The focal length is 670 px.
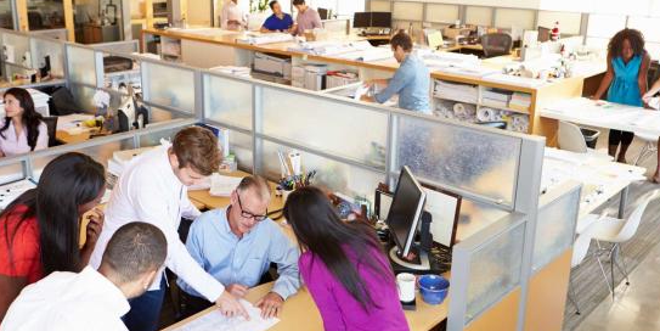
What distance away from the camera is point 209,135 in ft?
8.89

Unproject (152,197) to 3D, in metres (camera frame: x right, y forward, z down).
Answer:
(-0.70, 2.62, 0.13)

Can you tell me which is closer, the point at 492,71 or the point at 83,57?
the point at 83,57

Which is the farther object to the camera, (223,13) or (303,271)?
(223,13)

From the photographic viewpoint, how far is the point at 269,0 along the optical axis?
14058 mm

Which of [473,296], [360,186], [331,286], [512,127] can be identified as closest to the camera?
[331,286]

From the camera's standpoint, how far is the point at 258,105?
4065 mm

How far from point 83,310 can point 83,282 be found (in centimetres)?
10

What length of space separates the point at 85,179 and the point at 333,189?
1.82 m

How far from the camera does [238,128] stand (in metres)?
4.25

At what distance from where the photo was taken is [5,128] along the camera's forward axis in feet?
14.3

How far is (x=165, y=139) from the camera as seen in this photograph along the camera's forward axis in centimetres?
426

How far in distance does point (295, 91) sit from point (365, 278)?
1.84 metres

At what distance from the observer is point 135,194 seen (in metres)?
2.65

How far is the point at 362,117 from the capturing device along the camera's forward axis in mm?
3477

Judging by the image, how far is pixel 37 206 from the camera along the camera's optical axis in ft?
6.84

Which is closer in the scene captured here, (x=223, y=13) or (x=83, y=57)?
(x=83, y=57)

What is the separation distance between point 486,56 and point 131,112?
7132 mm

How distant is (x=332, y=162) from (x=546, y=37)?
6.52m

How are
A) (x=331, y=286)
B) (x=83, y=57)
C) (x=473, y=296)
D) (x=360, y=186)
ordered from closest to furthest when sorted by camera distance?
(x=331, y=286)
(x=473, y=296)
(x=360, y=186)
(x=83, y=57)

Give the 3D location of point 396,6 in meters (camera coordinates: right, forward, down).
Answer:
(1.24, 12.67, -2.96)

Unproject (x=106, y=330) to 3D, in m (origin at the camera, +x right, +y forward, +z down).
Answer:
(-0.51, 1.51, 0.38)

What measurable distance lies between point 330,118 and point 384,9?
966 cm
